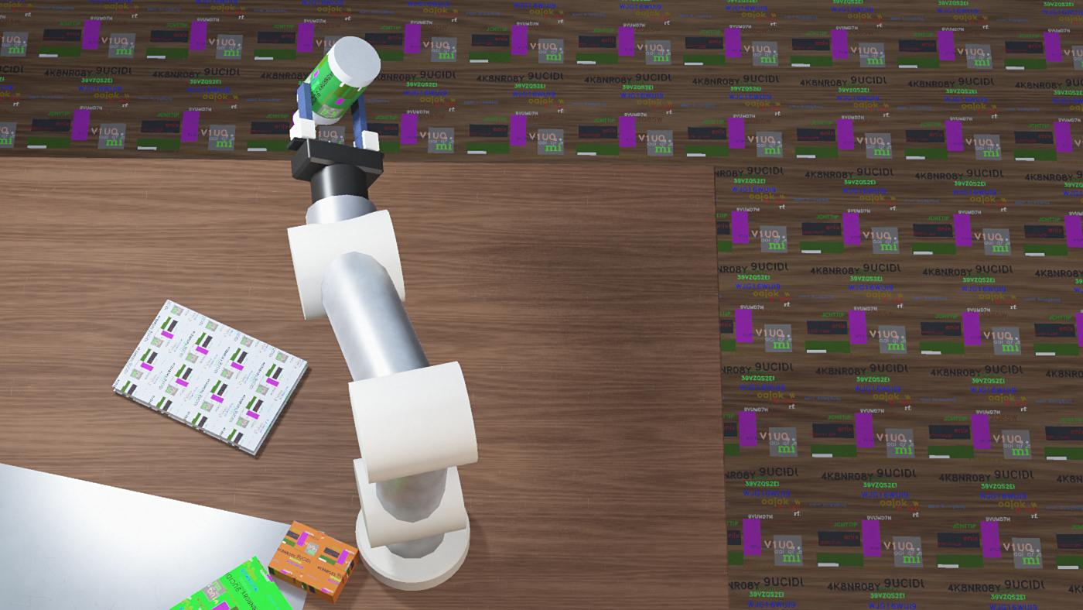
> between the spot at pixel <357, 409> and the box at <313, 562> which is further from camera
box at <313, 562>
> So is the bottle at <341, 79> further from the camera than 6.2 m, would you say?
no
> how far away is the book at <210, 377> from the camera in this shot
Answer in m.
3.12
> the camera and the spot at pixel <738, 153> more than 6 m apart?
no
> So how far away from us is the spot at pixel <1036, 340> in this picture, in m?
4.24
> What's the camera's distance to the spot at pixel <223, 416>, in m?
3.09
